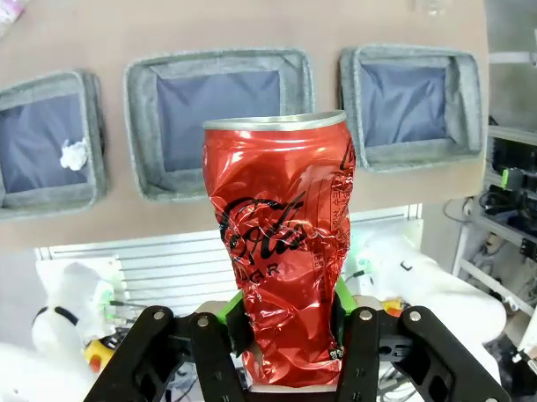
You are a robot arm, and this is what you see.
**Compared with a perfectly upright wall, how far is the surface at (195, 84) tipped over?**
87°

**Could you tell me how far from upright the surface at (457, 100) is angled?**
5°

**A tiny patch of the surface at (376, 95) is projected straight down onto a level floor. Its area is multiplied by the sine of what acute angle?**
88°

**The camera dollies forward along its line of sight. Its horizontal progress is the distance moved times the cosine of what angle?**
69°

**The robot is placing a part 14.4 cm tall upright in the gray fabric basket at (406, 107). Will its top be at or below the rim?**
No

